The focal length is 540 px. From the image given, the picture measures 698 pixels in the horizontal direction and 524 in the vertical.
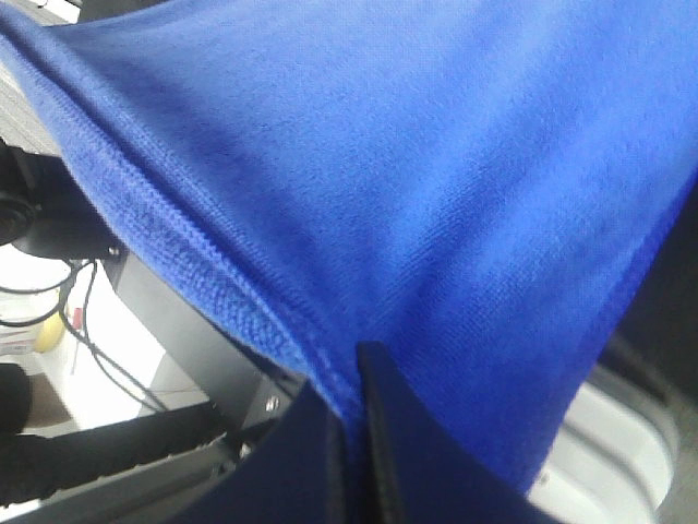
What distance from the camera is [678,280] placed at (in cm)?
30.4

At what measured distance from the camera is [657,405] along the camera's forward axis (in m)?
0.319

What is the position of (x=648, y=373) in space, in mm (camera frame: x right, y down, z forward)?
(171, 75, 316)

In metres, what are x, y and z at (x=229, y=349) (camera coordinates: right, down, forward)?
(-0.105, 0.094, 0.482)

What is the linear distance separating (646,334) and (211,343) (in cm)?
35.0

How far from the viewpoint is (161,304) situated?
1.825ft

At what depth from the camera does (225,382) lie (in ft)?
1.588

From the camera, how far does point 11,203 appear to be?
1.602 ft

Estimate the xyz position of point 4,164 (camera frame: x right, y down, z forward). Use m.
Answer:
(-0.309, -0.071, 0.496)

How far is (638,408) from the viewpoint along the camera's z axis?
1.075ft

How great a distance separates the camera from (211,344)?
0.498 m

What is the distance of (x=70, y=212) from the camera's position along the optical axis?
55.2cm

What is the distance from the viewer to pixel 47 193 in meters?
0.530
